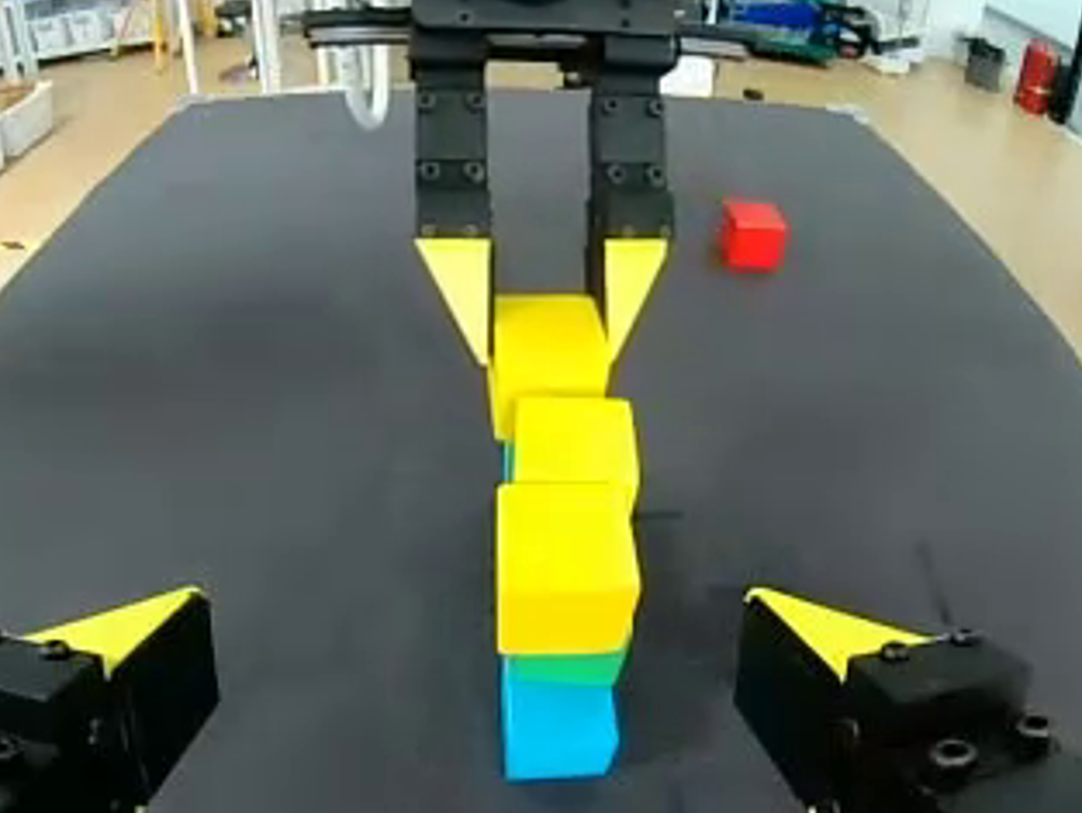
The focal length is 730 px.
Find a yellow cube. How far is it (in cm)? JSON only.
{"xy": [568, 576], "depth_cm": 14.9}
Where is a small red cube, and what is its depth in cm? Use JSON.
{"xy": [751, 233], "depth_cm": 40.2}
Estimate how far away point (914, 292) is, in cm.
39.9
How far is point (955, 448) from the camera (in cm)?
29.3
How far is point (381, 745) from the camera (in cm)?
19.6
